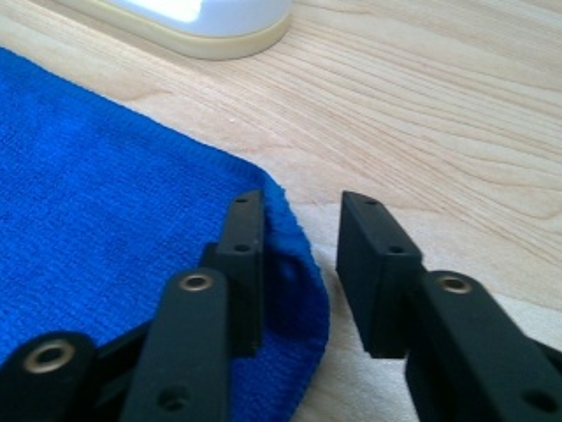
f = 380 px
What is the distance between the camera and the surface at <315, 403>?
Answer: 9.0 cm
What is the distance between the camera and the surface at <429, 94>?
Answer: 15.8 cm
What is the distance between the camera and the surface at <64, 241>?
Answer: 11.2 cm
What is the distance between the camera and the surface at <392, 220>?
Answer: 8.5 cm
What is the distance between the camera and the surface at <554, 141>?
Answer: 14.9 cm
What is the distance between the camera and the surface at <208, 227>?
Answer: 10.1 cm
